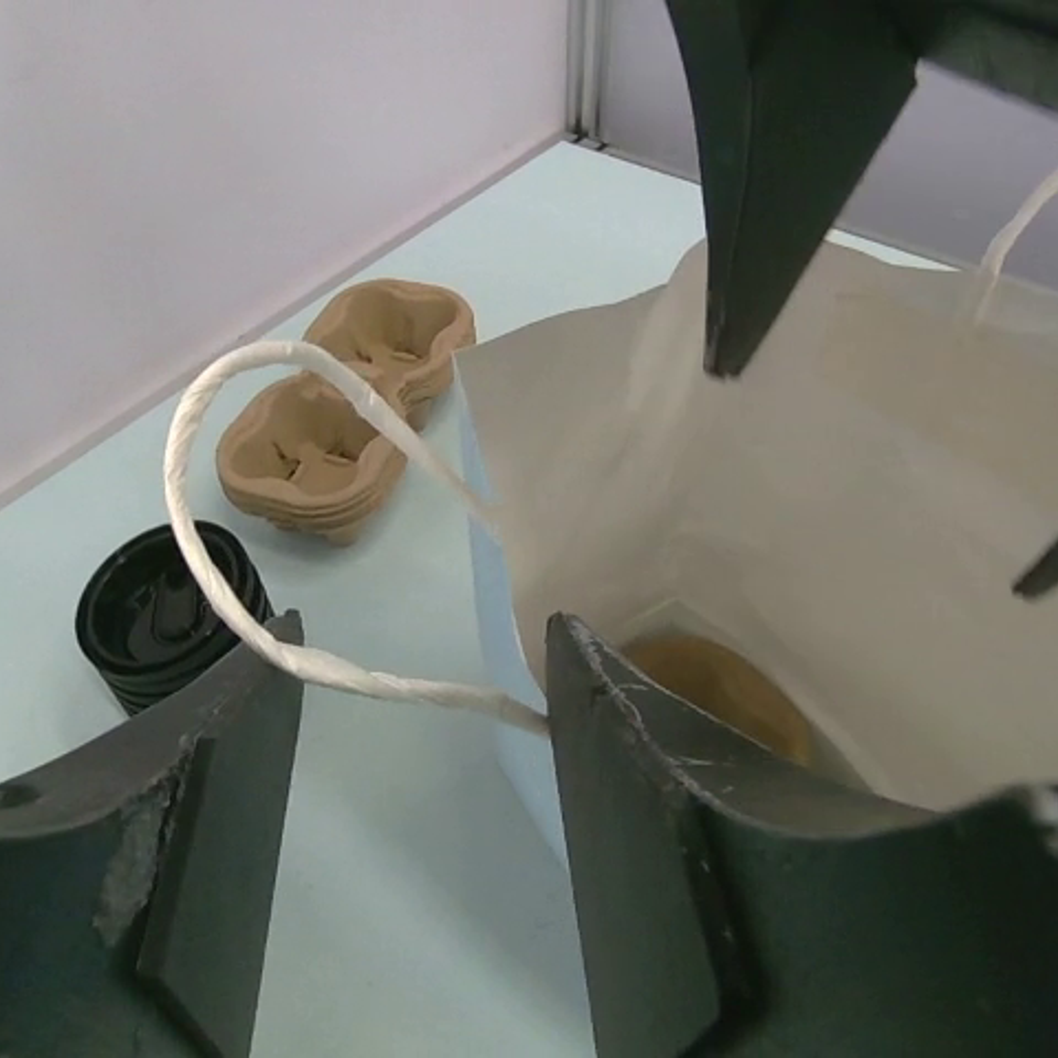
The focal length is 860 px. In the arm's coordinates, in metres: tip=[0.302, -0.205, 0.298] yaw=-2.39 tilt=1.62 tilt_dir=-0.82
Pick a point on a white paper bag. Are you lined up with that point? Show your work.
White paper bag: at (843, 505)
Going straight down, the gripper lands at: (501, 1030)
Gap right in the image ~ 0.143 m
Gap up in the image ~ 0.135 m
Image right, in the arm's axes = (cos(yaw), sin(yaw)) = (cos(-2.39), sin(-2.39)) = (-0.731, -0.683)
Image up, in the arm's axes = (-sin(yaw), cos(yaw)) = (0.683, -0.731)
Move = gap right * image right + gap up * image up = 0.143 * (-0.731, -0.683) + 0.135 * (0.683, -0.731) = (-0.012, -0.196) m
New position = tip + move = (0.302, -0.205) + (-0.012, -0.196) = (0.290, -0.401) m
Distance to move = sqrt((-0.012)**2 + (-0.196)**2) = 0.196 m
Lined up (within 0.02 m)? 0.196 >= 0.02, so no
